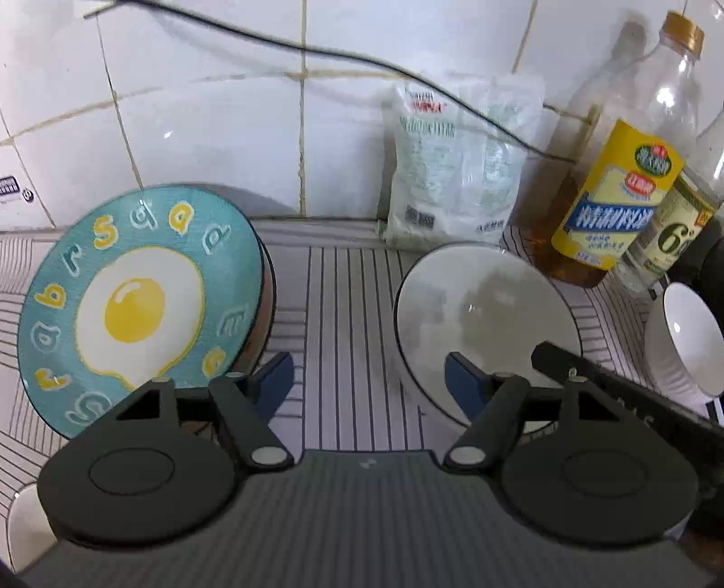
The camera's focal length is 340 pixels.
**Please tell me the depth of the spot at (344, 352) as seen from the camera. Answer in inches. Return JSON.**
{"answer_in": 8.7}

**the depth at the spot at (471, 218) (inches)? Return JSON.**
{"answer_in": 9.0}

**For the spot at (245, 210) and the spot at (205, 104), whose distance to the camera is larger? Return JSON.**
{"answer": "spot at (245, 210)"}

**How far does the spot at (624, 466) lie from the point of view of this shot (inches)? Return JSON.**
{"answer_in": 1.7}

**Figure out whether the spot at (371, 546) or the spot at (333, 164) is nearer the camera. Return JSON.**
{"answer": "spot at (371, 546)"}

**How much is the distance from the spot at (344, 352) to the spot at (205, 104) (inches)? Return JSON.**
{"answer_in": 8.1}

